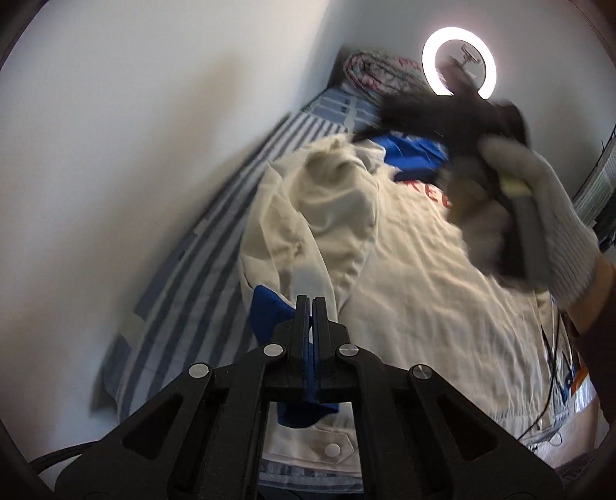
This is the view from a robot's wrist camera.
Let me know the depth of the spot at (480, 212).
~5.7 in

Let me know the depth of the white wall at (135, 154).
~6.1 in

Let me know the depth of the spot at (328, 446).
~6.0 in

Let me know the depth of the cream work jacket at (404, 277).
~12.0 in

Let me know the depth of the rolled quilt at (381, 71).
~36.6 in

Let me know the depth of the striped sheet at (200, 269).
~9.2 in

